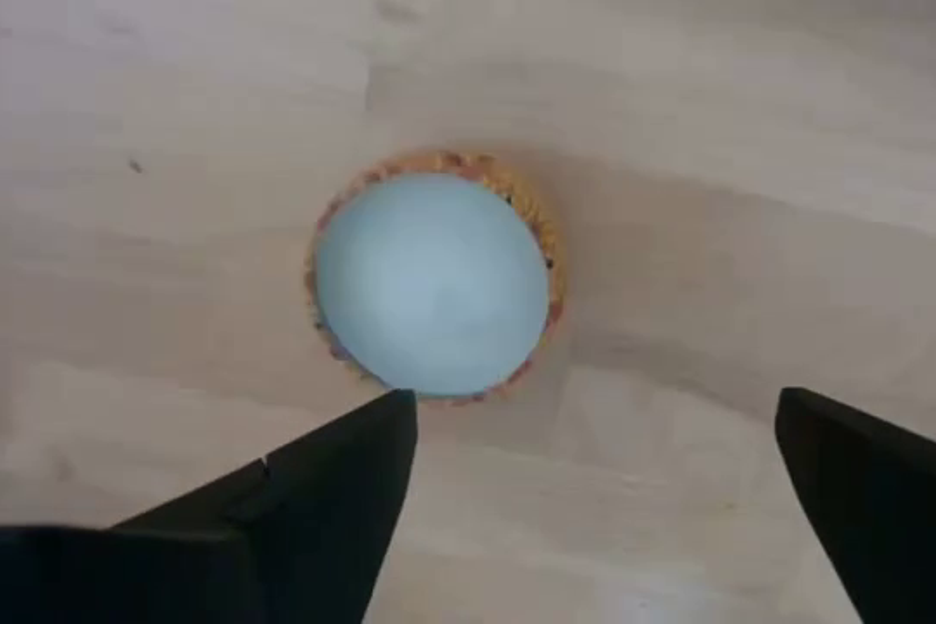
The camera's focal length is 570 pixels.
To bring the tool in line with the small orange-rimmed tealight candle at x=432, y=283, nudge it left.
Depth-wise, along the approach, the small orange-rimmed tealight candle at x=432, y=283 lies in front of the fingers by 3cm.
